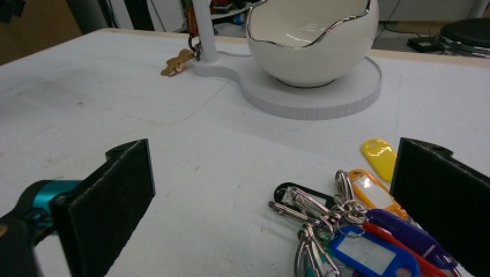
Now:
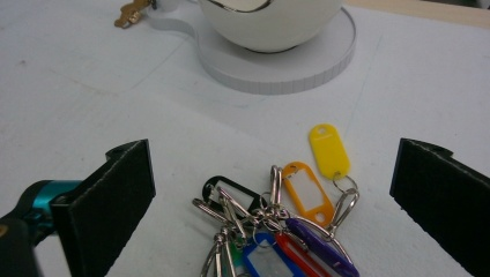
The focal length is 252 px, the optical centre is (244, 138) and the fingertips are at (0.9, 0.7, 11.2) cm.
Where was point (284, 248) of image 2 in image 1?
[378, 233]
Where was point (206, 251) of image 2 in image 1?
[288, 251]
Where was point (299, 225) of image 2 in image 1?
[384, 214]
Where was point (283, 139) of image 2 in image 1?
[338, 153]
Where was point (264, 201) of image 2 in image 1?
[337, 201]
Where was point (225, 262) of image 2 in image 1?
[318, 252]
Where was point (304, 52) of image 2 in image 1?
[340, 86]
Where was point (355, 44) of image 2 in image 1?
[382, 79]
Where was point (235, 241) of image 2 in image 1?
[320, 235]
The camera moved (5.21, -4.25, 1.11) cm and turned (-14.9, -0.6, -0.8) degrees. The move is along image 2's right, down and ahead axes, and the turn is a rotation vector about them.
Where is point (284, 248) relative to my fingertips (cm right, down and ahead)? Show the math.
In image 1: (378, 233)
Lens distortion: small
With the camera's turn undone = (378, 233) rotated by (14.9, 0.6, 0.8) degrees = (372, 165)
Disparity in x = 372 - 284 = 88 px
Pixels from centre = 372 - 244 = 128 px
Depth = (focal length * move right - pixels from centre * move ahead) / disparity = (252 * 5.21 - 128 * 1.11) / 88 = (1312.92 - 142.08) / 88 = 1170.84 / 88 = 13.3 cm
Right of the camera = (x - centre x) * depth / focal length = (284 - 244) * 13.3 / 252 = 2.1 cm
Down from the camera = (y - centre y) * depth / focal length = (248 - 138) * 13.3 / 252 = 5.8 cm
Offset = (right, down, depth) - fingertips = (2.1, 5.8, 13.3) - (0.9, 0.7, 11.2) = (1.2, 5.1, 2.1) cm
Would closing now pinch that exact spot? no
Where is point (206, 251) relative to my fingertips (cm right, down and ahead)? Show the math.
In image 1: (288, 251)
Lens distortion: small
With the camera's turn undone = (288, 251) rotated by (14.9, 0.6, 0.8) degrees = (286, 180)
Disparity in x = 286 - 206 = 80 px
Pixels from centre = 286 - 244 = 42 px
Depth = (focal length * move right - pixels from centre * move ahead) / disparity = (252 * 5.21 - 42 * 1.11) / 80 = (1312.92 - 46.62) / 80 = 1266.3 / 80 = 15.8 cm
Right of the camera = (x - centre x) * depth / focal length = (206 - 244) * 15.8 / 252 = -2.4 cm
Down from the camera = (y - centre y) * depth / focal length = (251 - 138) * 15.8 / 252 = 7.1 cm
Offset = (right, down, depth) - fingertips = (-2.4, 7.1, 15.8) - (0.9, 0.7, 11.2) = (-3.3, 6.4, 4.6) cm
Would closing now pinch that exact spot? no
